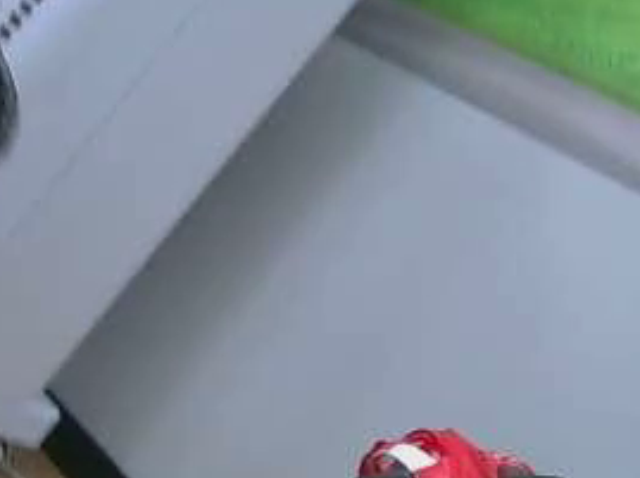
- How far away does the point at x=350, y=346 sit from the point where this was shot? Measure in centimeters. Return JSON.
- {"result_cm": 111.1}
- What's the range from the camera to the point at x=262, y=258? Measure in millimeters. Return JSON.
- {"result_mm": 1227}
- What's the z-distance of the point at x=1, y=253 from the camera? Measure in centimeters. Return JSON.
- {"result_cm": 90.6}
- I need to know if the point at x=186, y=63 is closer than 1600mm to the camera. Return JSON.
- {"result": true}
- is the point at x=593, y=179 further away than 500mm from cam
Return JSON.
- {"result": true}
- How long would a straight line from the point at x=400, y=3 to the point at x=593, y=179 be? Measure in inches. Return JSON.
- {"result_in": 16.2}
